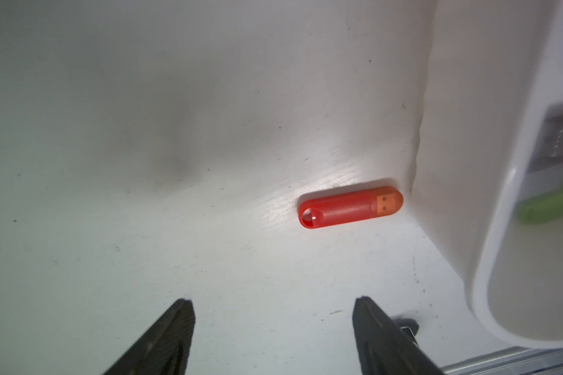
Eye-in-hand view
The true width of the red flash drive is 0.017 m.
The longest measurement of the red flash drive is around 0.064 m.
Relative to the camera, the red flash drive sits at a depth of 0.135 m.
